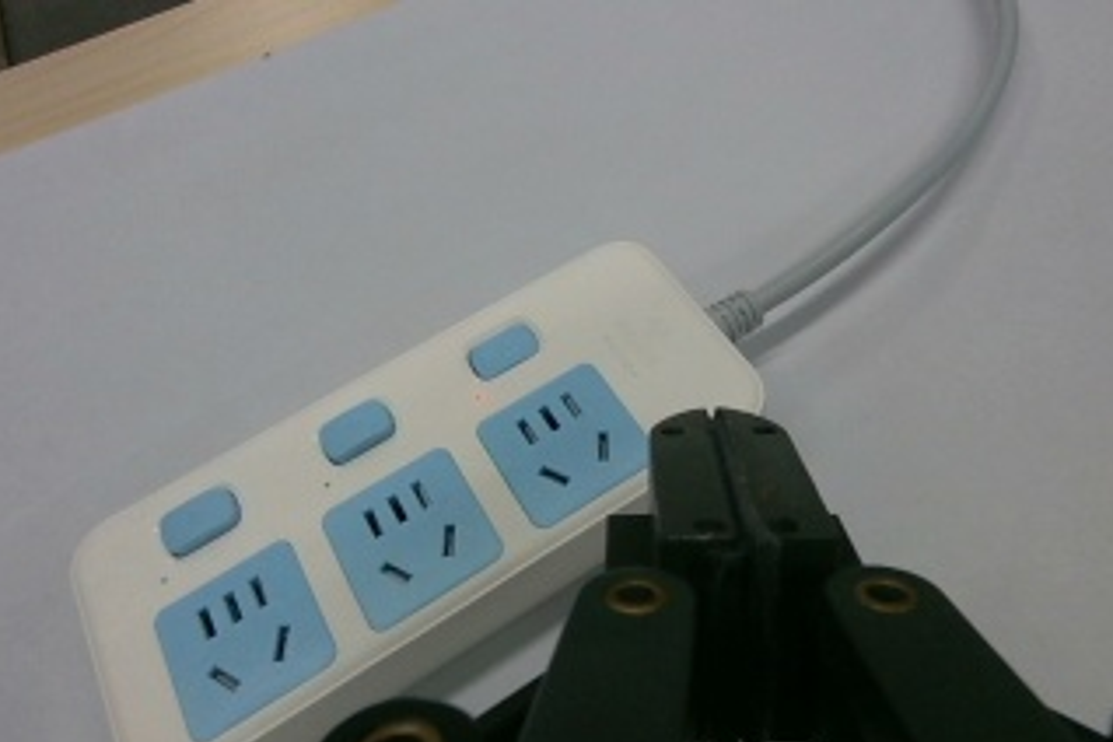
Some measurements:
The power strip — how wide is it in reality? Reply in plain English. Approximately 7.3 centimetres.
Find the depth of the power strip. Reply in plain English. It's 17.4 centimetres away.
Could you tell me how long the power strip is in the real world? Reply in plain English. 16.5 centimetres.
